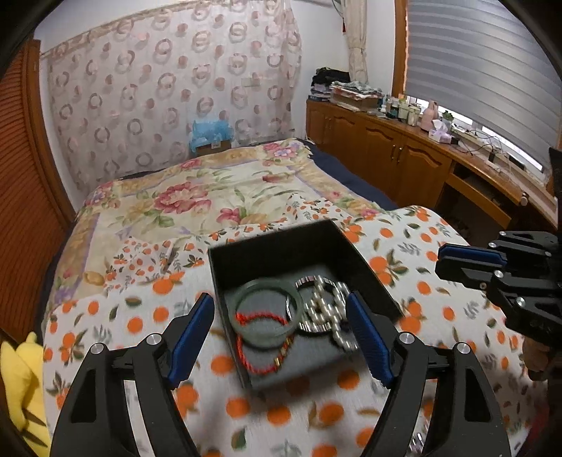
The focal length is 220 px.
> the depth at the spot at x=340, y=170? Give it in feet.
By my estimate, the spot at x=340, y=170 is 3.5 ft from the camera.
> How far into the scene is the spot at x=274, y=55, counting from the camera? Give it in feet.
Seen from the camera, the spot at x=274, y=55 lies at a depth of 4.6 ft.
> For this image, determine the depth of the spot at x=223, y=130. Give it in feet.
The z-distance from the camera to the spot at x=223, y=130 is 5.5 ft.
> I'd like the distance from the camera to the spot at x=303, y=216. Give it in feet.
In this image, the depth of the spot at x=303, y=216 is roughly 2.1 ft.
> Looking at this photo, what's the depth of the spot at x=236, y=64? Give it in feet.
The depth of the spot at x=236, y=64 is 4.5 ft.
